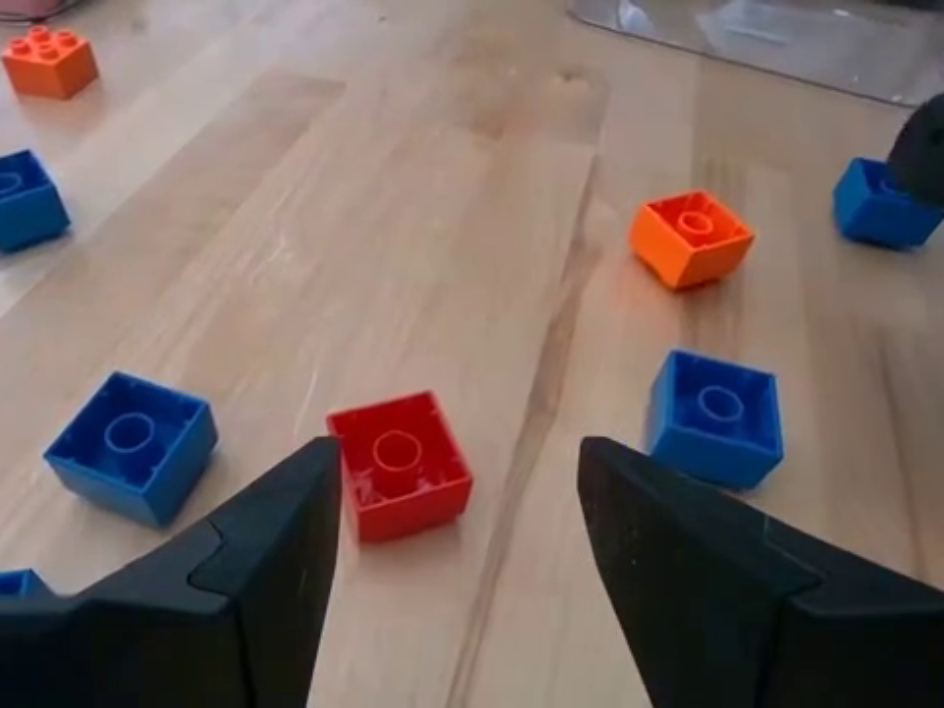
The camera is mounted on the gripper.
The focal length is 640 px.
[INFO] fingertips to the small red block at (x=400, y=467) (cm): 7.6
